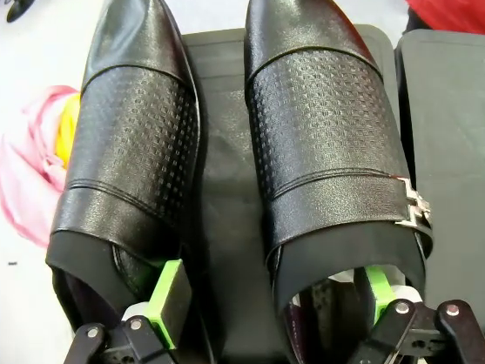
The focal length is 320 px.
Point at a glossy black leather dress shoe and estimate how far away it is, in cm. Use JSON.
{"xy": [330, 156], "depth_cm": 13.1}
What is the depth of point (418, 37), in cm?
19.6
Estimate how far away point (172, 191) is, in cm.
15.8
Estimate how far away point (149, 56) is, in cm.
16.5
